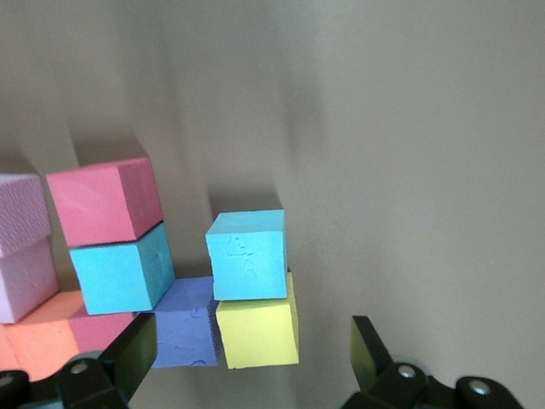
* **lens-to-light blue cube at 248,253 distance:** 10.2 inches.
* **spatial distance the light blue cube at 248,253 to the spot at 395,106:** 6.9 inches.
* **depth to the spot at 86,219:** 10.2 inches.
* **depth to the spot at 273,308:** 10.6 inches.
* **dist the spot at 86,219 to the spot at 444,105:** 12.2 inches.
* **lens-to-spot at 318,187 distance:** 11.9 inches.
